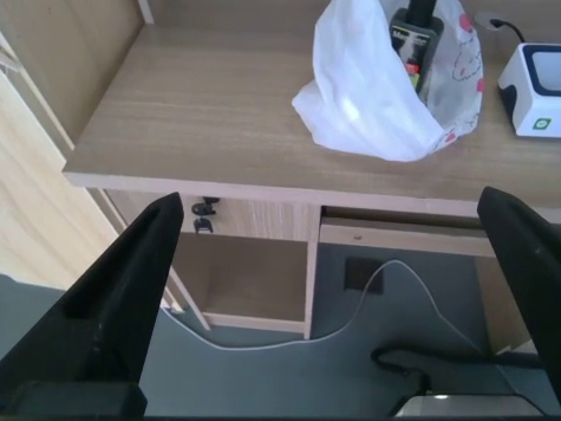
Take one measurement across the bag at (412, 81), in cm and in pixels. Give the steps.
Real size ≈ 21.6 cm
Endpoints: (313, 81), (483, 81)
Size in pixels = 483 − 313 = 170 px
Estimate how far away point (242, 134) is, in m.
0.487
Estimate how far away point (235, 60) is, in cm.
57.2
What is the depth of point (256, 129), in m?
0.492
